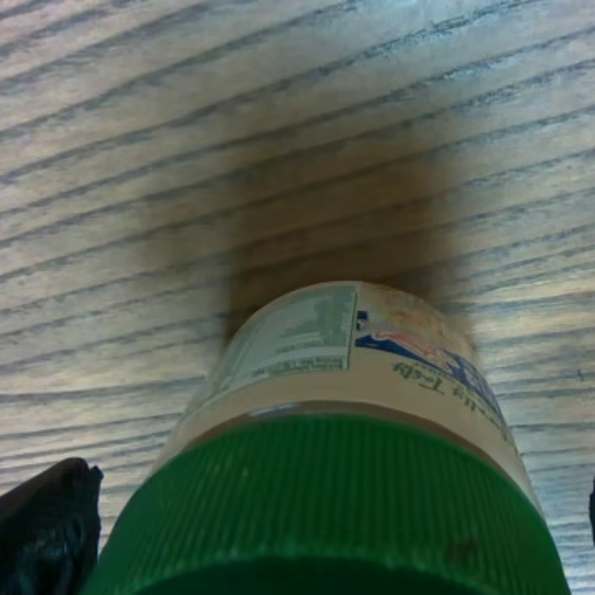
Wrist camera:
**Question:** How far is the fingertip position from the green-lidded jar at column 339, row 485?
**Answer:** Approximately 1.4 in

